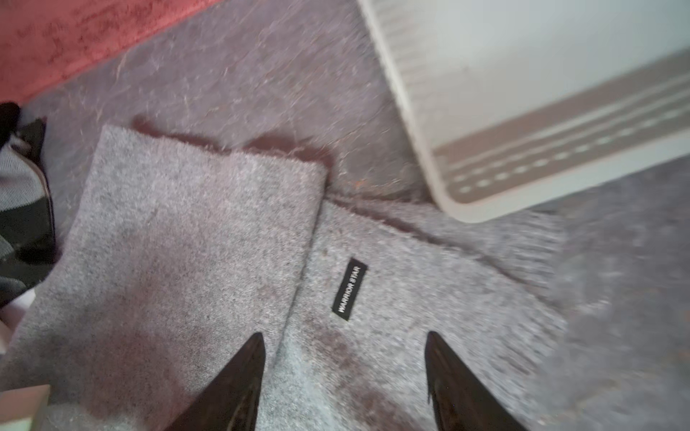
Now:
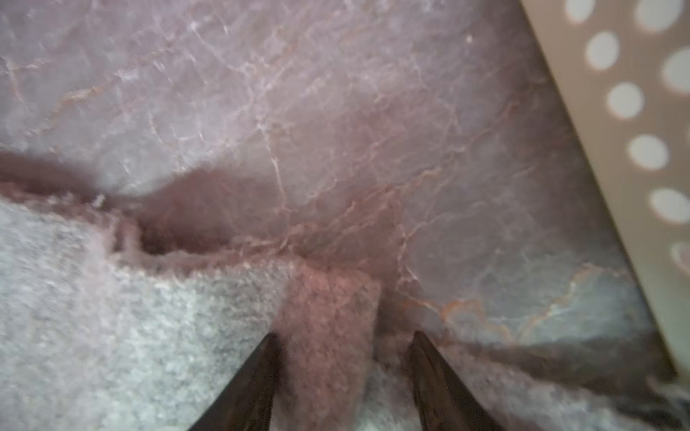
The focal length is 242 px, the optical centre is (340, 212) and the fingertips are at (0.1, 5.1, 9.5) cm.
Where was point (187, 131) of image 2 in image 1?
[260, 121]
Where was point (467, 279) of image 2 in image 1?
[364, 171]
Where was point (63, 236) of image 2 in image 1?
[211, 159]
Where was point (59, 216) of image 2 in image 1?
[209, 152]
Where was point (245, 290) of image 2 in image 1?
[273, 167]
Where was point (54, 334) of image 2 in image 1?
[209, 191]
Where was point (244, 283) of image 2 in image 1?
[273, 164]
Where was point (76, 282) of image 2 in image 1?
[218, 174]
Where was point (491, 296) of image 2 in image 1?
[372, 177]
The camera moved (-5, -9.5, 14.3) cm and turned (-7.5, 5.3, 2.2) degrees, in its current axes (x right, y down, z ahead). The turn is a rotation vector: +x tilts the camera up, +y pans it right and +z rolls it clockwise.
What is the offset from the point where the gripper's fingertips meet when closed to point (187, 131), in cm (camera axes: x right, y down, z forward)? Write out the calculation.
In image 1: (260, 121)
Lens distortion: small, but non-square pixels can throw off triangulation
Depth ≈ 11.9 cm
Right of the camera ≈ -7.6 cm
Down from the camera ≈ -3.7 cm
Offset = (right, down, depth) - fingertips = (-7.6, -3.7, 11.9) - (0.1, 5.1, 9.5) = (-7.7, -8.8, 2.4) cm
Would closing now pinch that exact spot? no
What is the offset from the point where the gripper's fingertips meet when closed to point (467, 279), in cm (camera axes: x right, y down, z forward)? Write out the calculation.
In image 1: (364, 171)
Lens distortion: small
Without the rotation = (364, 171) rotated by (7.5, -5.3, -2.2) degrees = (340, 137)
Disparity in y = 137 - 279 = -142 px
Pixels from centre = 137 - 212 = -75 px
Depth = (focal length * move down - pixels from centre * move ahead) / disparity = (242 * (-9.5) - (-75) * 14.3) / (-142) = (-2299 - (-1072.5)) / (-142) = -1226.5 / (-142) = 8.6 cm
Right of the camera ≈ 4.5 cm
Down from the camera ≈ 2.2 cm
Offset = (right, down, depth) - fingertips = (4.5, 2.2, 8.6) - (0.1, 5.1, 9.5) = (4.4, -2.9, -0.9) cm
Would closing now pinch that exact spot? no
